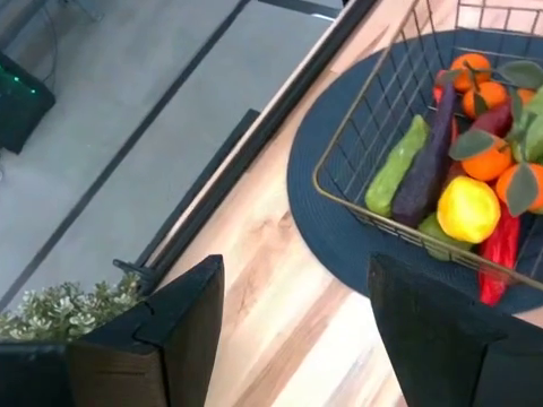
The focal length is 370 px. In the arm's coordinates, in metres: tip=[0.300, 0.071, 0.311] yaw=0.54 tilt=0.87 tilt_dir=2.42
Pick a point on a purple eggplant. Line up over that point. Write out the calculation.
Purple eggplant: at (420, 188)
Going straight down, the gripper lands at: (380, 356)
Error right in the image ~ 0.066 m
Error up in the image ~ 0.155 m
Image right, in the arm's axes = (cos(yaw), sin(yaw)) = (cos(0.54), sin(0.54)) = (0.858, 0.514)
Image up, in the arm's axes = (-sin(yaw), cos(yaw)) = (-0.514, 0.858)
Move = error right * image right + error up * image up = 0.066 * (0.858, 0.514) + 0.155 * (-0.514, 0.858) = (-0.023, 0.167) m
Target = tip + move = (0.300, 0.071) + (-0.023, 0.167) = (0.277, 0.238) m
Length of the move = sqrt((-0.023)**2 + 0.167**2) = 0.169 m
Lined up already (within 0.02 m)? 0.169 >= 0.02, so no
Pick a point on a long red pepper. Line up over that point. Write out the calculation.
Long red pepper: at (500, 247)
Going straight down, the gripper lands at: (380, 356)
Error right in the image ~ 0.127 m
Error up in the image ~ 0.089 m
Image right, in the arm's axes = (cos(yaw), sin(yaw)) = (cos(0.54), sin(0.54)) = (0.858, 0.514)
Image up, in the arm's axes = (-sin(yaw), cos(yaw)) = (-0.514, 0.858)
Move = error right * image right + error up * image up = 0.127 * (0.858, 0.514) + 0.089 * (-0.514, 0.858) = (0.063, 0.142) m
Target = tip + move = (0.300, 0.071) + (0.063, 0.142) = (0.363, 0.213) m
Length of the move = sqrt(0.063**2 + 0.142**2) = 0.155 m
Lined up already (within 0.02 m)? 0.155 >= 0.02, so no
